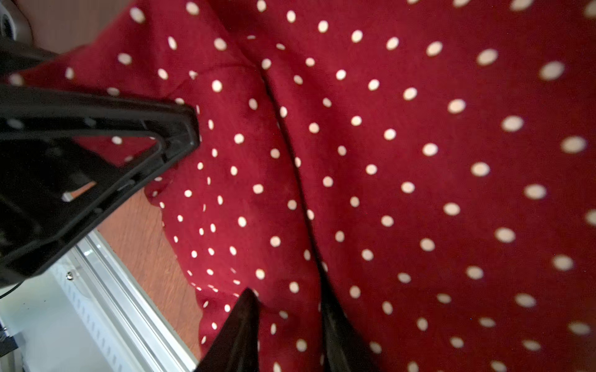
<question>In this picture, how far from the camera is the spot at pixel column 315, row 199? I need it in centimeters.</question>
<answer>Approximately 8.3 centimeters</answer>
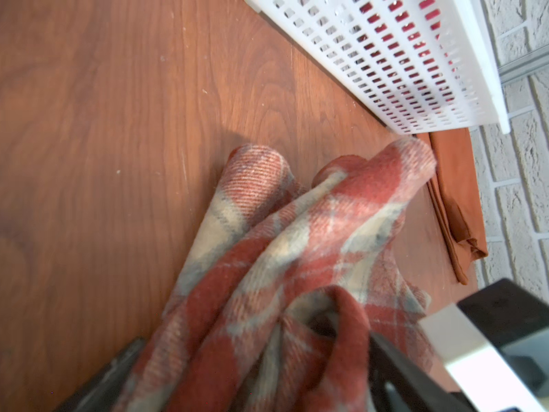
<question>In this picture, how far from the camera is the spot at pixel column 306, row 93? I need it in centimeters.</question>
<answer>Approximately 20.8 centimeters</answer>
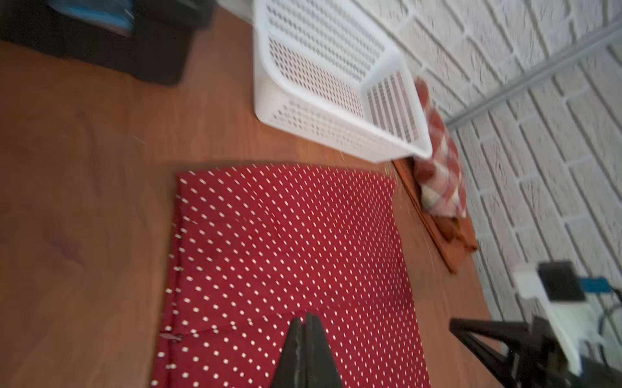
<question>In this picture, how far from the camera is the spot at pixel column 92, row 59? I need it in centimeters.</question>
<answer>Approximately 21.3 centimeters</answer>
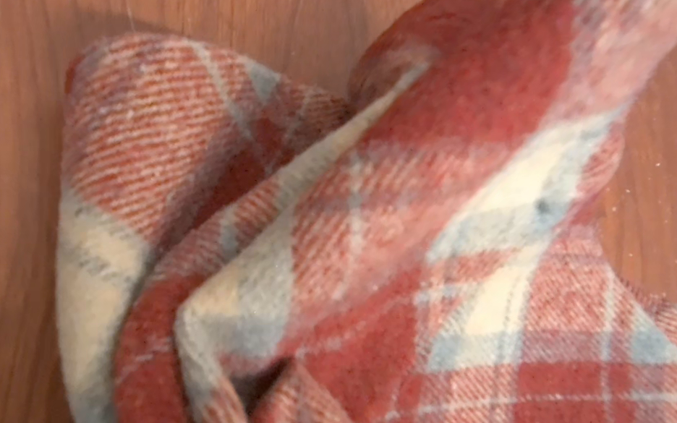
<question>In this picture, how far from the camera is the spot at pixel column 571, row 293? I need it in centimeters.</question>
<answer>Approximately 17.0 centimeters</answer>
